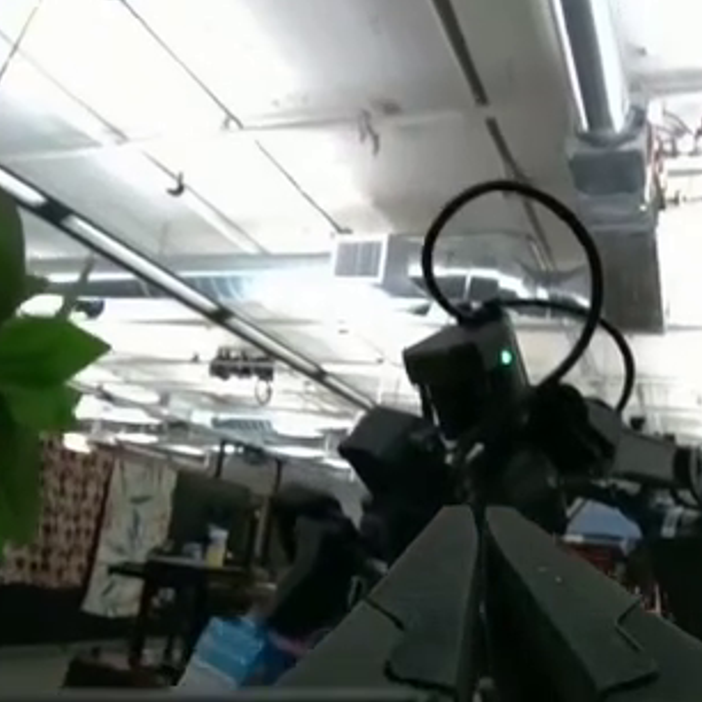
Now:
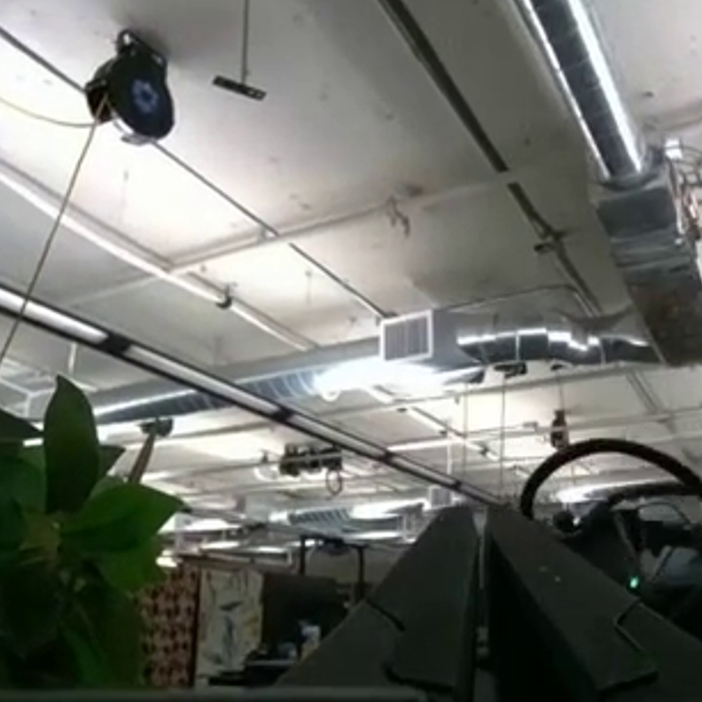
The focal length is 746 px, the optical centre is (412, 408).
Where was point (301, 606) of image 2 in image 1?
[212, 509]
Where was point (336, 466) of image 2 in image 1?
[266, 377]
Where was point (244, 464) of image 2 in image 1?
[173, 360]
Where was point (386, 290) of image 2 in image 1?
[345, 206]
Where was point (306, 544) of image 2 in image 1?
[225, 450]
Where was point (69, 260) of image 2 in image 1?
[13, 112]
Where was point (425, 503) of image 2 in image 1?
[351, 427]
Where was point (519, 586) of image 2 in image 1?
on the gripper
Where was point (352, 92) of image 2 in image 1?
out of view
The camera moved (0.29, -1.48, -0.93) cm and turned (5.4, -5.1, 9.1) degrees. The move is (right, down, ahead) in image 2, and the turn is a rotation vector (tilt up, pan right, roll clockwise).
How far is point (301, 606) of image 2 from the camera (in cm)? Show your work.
Same point in image 1: (212, 509)
Lens distortion: small
Corrected for the turn = (212, 509) rotated by (-5.4, 5.1, -9.1) degrees = (302, 604)
Parallax in y = 604 - 606 = -2 px, too small to triangulate
Depth by eye ≈ 508.5 cm
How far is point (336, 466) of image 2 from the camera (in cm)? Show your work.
Same point in image 1: (266, 377)
Lens distortion: small
Corrected for the turn = (266, 377) rotated by (-5.4, 5.1, -9.1) degrees = (336, 465)
Parallax in y = 465 - 466 = -1 px, too small to triangulate
Depth by eye ≈ 549.4 cm
